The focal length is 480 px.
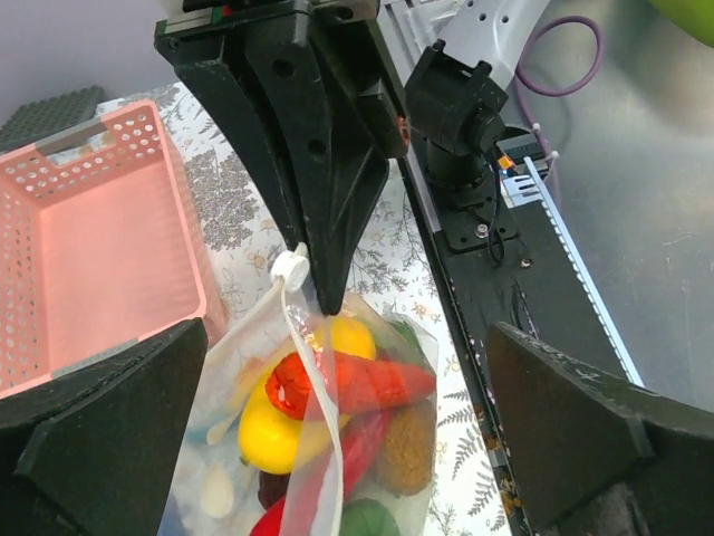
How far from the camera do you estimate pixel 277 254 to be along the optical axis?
52.2 cm

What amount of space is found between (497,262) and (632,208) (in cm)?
15.2

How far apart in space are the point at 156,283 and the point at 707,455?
535 millimetres

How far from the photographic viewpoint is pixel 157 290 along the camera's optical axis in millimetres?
518

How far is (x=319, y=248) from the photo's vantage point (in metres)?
0.200

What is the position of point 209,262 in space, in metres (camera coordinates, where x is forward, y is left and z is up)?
(0.515, 0.160, 0.005)

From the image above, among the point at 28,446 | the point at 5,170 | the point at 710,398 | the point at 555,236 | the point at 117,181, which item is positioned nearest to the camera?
the point at 28,446

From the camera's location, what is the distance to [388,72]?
192 millimetres

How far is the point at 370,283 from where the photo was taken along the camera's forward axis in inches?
19.41

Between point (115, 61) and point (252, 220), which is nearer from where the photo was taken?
point (252, 220)

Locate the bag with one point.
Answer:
[242, 469]

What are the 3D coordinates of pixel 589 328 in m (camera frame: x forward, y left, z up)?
(0.438, -0.212, -0.056)

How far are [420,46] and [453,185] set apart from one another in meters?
0.246

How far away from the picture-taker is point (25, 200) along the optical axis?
57.1 centimetres

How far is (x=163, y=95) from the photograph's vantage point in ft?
2.185

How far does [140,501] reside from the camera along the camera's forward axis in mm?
103

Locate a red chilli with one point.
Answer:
(366, 385)

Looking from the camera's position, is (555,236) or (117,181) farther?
(117,181)

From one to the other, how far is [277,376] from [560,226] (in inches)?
14.51
